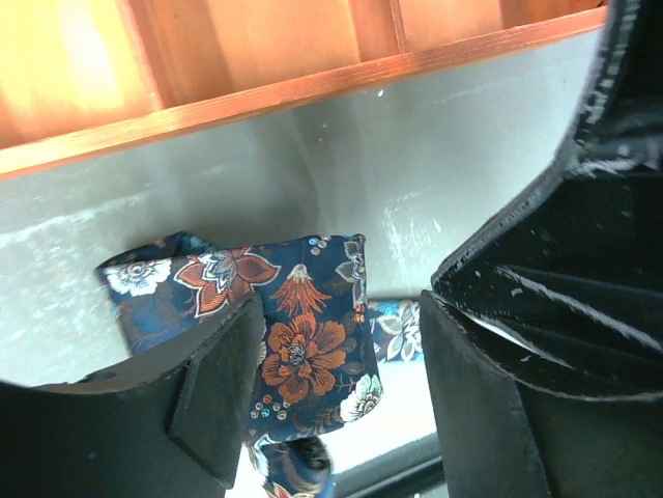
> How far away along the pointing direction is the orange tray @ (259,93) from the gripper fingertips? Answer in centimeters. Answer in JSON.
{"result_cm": 4.7}
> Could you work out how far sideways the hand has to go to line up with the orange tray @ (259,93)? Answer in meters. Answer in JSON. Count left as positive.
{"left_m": 0.028}
